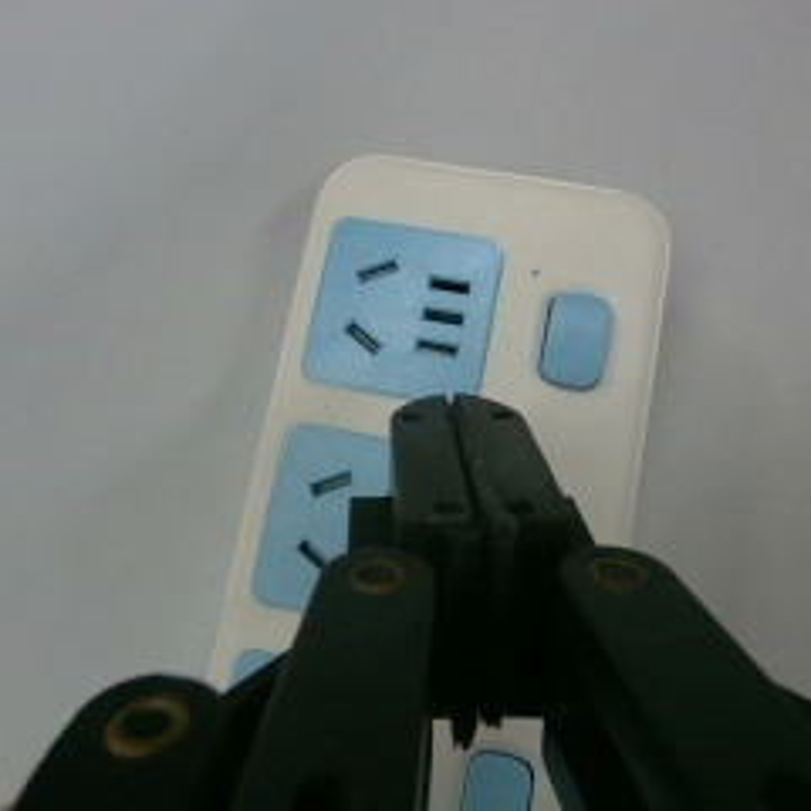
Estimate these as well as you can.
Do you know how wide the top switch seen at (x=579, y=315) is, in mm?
~12 millimeters
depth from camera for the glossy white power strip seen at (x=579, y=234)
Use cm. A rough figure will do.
~14 centimeters
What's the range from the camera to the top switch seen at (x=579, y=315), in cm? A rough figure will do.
~14 centimeters
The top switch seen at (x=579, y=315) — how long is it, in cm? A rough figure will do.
~2 centimeters
